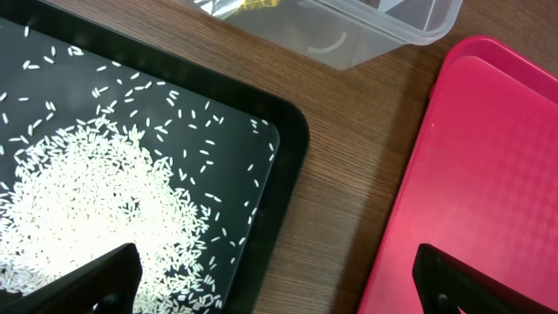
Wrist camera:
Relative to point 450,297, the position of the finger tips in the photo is higher.
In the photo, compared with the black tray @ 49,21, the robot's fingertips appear lower.
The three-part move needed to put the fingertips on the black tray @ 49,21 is 14.0 cm left, 7.2 cm up and 12.0 cm forward.
